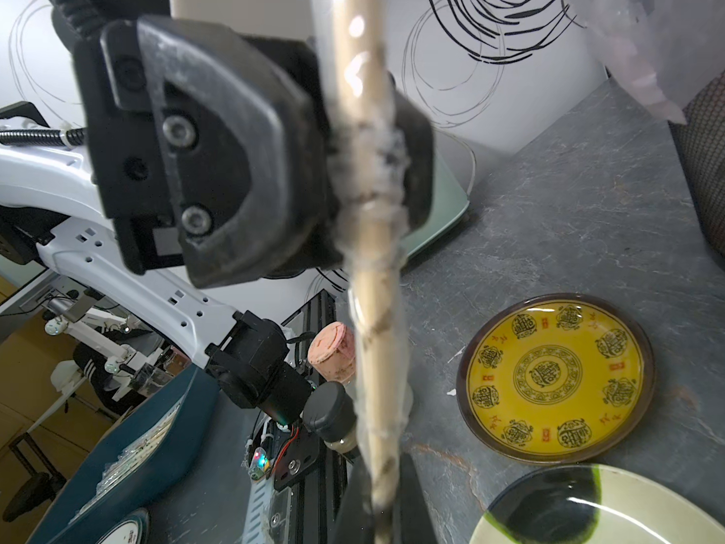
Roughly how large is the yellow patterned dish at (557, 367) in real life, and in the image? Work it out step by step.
True size ≈ 14.1 cm
Edge pixels: (555, 294), (555, 463)
Size in the image = 463 - 294 = 169 px
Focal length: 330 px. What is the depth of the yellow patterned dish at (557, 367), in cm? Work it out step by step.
Depth = focal length × true size / size in the image = 330 × 14.1 / 169 = 27.5 cm
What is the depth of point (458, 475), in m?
0.269
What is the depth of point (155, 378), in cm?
82.8
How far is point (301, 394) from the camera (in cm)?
44.0
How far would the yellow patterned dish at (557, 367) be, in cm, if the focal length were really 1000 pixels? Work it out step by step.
Depth = focal length × true size / size in the image = 1000 × 14.1 / 169 = 83.4 cm
